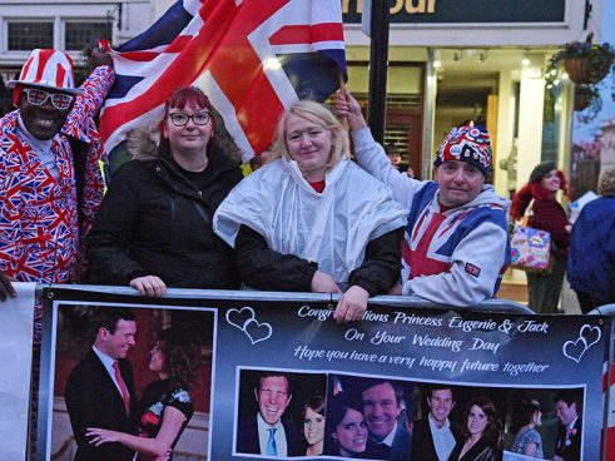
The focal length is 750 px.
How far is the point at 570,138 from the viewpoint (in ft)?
34.5

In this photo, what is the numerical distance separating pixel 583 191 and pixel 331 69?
319 inches

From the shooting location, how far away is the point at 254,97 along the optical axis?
13.1 feet

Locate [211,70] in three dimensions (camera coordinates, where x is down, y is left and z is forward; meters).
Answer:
(-0.85, 0.51, 3.99)

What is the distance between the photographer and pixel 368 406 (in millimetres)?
2988

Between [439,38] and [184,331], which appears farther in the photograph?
[439,38]

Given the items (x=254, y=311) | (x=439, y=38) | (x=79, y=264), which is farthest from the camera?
(x=439, y=38)

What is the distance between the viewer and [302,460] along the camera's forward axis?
298 cm

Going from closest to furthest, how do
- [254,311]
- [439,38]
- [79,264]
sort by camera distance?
[254,311], [79,264], [439,38]

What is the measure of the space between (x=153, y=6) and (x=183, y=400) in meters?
9.02

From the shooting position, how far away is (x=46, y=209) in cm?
326

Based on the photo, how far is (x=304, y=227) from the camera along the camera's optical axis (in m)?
3.15

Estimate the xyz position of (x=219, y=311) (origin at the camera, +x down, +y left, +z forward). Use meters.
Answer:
(0.32, 0.35, 2.96)

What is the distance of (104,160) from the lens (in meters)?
4.08

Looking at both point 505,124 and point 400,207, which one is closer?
point 400,207

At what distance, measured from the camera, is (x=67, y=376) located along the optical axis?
2.98 m

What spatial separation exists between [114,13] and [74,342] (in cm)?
906

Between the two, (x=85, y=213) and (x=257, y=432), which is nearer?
(x=257, y=432)

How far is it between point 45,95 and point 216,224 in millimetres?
951

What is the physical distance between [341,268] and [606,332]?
1086 mm

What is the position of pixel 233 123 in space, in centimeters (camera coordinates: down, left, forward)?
(-57, 39, 400)

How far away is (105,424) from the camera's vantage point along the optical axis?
297 cm

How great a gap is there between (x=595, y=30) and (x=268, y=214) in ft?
27.2
